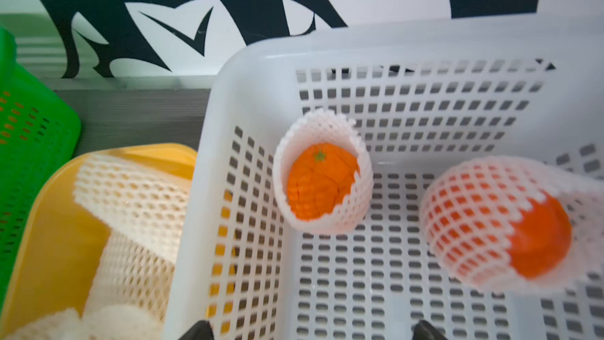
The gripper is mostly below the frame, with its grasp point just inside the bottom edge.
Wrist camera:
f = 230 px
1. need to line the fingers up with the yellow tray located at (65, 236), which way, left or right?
It's left for the yellow tray located at (65, 236).
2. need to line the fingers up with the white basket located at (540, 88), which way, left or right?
It's right for the white basket located at (540, 88).
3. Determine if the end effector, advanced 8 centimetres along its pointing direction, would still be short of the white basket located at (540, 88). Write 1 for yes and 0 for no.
1
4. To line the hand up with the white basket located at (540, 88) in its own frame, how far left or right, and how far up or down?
Shift 14.7 centimetres right and 8.2 centimetres up.
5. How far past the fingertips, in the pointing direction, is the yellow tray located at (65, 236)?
I'd say 10.6 centimetres.
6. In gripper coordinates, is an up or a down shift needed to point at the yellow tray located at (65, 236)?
Move down.
